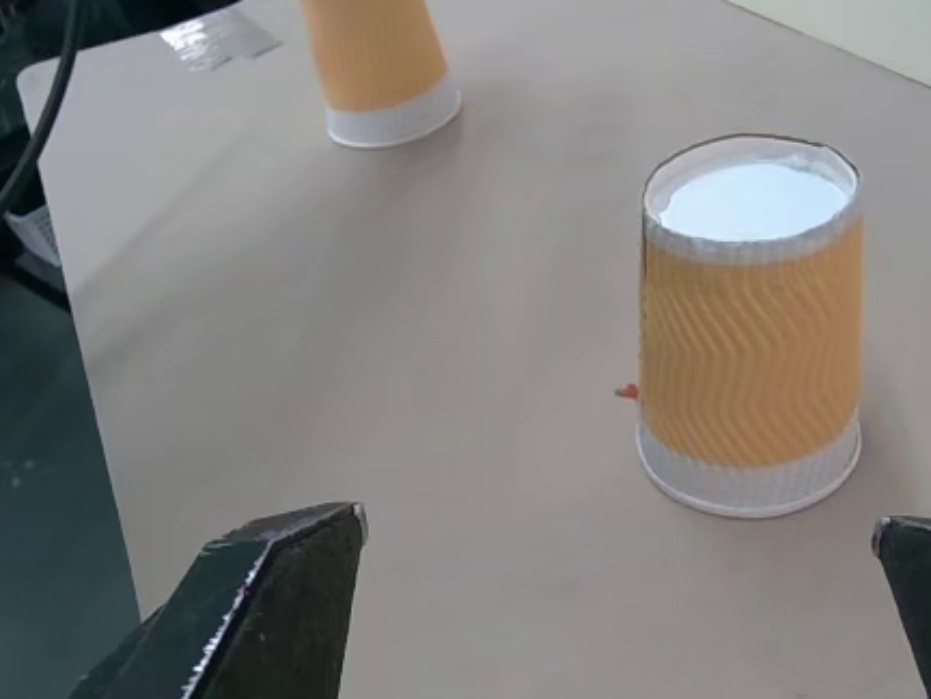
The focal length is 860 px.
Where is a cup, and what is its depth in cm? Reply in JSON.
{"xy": [751, 303], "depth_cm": 20.0}
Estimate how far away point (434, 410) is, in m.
0.296
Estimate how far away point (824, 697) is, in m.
0.206
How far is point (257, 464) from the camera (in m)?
0.292
